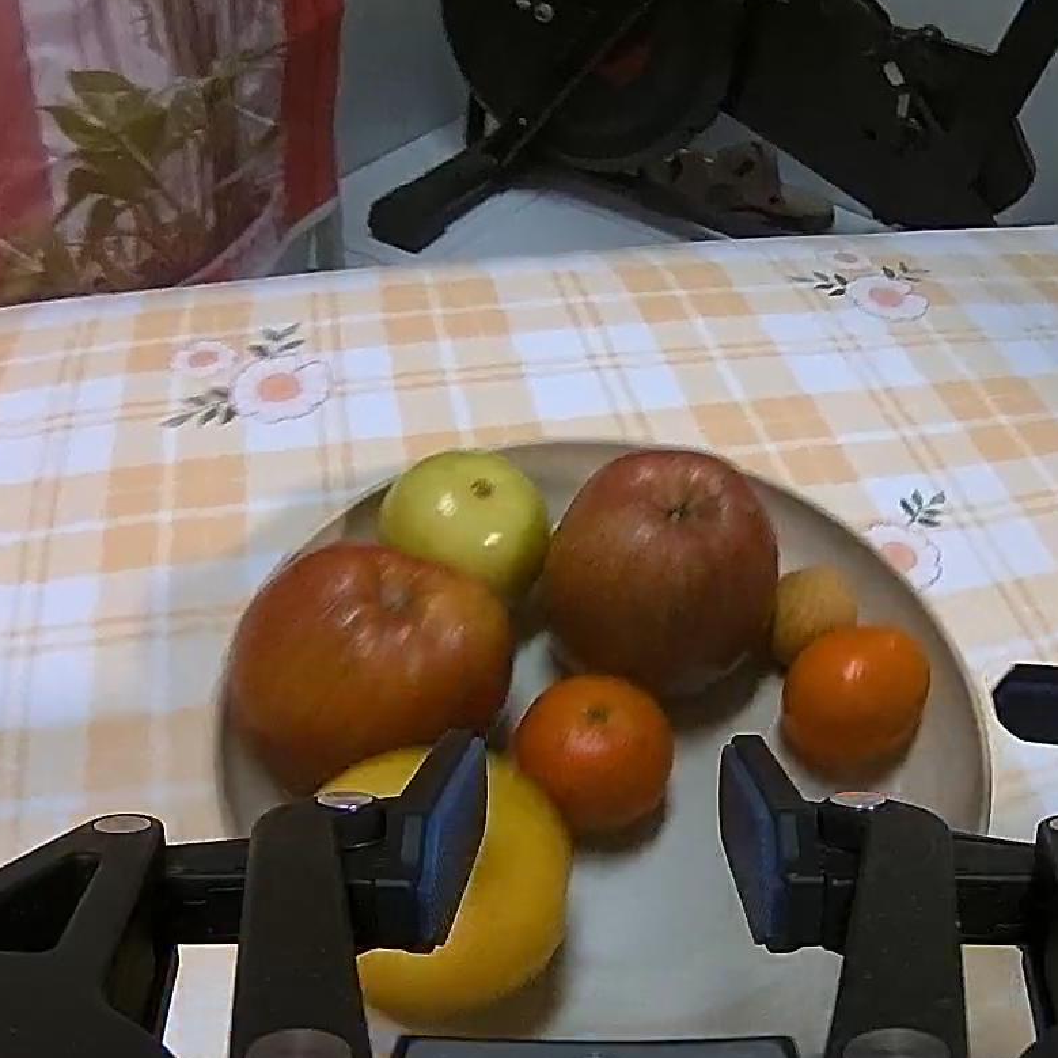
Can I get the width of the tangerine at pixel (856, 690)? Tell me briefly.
roughly 3.8 centimetres
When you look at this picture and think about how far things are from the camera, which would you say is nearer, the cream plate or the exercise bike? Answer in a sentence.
Pretty sure it's the cream plate.
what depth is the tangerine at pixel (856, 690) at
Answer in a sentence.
It's 25.0 centimetres away.
